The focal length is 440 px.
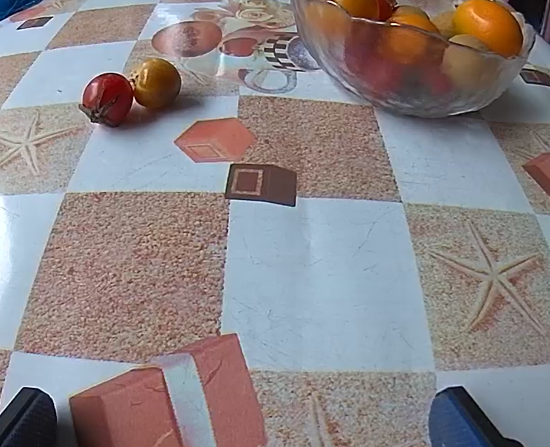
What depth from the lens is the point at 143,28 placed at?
0.257 metres

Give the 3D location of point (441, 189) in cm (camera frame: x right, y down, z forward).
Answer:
(6.7, -1.4, 17.0)

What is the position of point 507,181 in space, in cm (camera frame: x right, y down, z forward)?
(10.3, -2.1, 17.7)

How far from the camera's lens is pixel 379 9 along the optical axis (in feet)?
0.619

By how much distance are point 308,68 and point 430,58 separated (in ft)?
0.260

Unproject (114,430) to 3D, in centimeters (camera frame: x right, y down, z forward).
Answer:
(-4.2, 5.4, 10.2)

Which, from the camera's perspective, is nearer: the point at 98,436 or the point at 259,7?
the point at 98,436

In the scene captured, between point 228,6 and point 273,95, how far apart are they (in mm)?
124

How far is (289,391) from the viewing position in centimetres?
11.3

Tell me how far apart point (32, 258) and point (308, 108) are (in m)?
0.134

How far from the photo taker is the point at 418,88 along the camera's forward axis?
0.179 metres

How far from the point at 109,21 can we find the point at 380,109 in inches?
7.62

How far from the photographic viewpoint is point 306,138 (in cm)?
18.5

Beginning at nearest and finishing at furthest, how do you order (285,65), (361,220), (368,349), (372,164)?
1. (368,349)
2. (361,220)
3. (372,164)
4. (285,65)

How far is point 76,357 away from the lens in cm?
11.4

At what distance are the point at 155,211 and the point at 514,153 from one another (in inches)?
6.51

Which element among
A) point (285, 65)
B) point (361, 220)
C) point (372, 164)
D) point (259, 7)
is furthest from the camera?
point (259, 7)

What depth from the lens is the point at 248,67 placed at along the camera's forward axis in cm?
22.3

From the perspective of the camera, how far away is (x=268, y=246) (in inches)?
5.73

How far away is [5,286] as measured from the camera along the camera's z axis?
0.421 feet

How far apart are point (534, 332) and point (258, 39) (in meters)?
0.211

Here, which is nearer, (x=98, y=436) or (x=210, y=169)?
(x=98, y=436)

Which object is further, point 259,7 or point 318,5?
point 259,7
